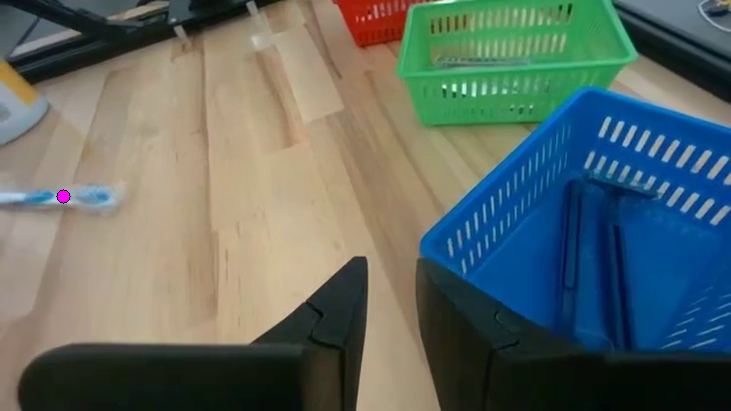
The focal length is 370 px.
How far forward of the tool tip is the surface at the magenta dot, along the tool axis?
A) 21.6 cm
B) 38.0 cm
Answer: A) 21.6 cm
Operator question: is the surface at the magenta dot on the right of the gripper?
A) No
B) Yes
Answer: A) No
